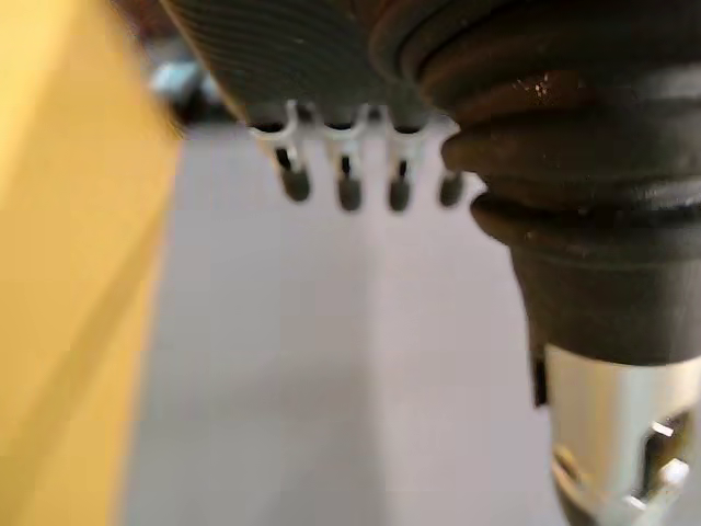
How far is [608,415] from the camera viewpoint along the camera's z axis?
0.324ft

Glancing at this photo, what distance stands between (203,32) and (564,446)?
0.549 ft

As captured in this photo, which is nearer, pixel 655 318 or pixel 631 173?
pixel 631 173

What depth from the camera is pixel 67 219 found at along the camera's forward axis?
8.43 inches

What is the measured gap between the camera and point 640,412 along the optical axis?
0.09 meters

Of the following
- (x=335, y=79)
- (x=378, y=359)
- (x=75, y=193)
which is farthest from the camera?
(x=378, y=359)

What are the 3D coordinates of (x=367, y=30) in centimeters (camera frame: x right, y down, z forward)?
(0.1, -5.3, 7.2)

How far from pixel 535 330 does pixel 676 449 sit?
0.06 metres

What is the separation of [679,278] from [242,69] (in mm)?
123

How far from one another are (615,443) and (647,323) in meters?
0.05

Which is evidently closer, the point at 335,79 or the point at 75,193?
the point at 335,79

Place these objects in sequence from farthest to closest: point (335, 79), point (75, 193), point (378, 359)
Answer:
point (378, 359) > point (75, 193) > point (335, 79)

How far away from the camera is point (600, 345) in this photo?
0.09m

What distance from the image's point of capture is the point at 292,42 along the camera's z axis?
0.274 ft

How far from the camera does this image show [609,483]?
0.11m

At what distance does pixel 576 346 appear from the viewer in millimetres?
86

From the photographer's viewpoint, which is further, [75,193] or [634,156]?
[75,193]

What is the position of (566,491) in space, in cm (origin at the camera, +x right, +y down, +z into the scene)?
(7.6, 8.0, 12.2)

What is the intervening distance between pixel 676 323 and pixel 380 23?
9.7 cm

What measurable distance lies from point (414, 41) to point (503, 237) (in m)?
0.04

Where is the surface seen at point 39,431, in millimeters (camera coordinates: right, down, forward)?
(-189, 91, 190)

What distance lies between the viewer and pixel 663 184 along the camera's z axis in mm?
49

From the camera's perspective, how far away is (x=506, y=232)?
2.77 inches
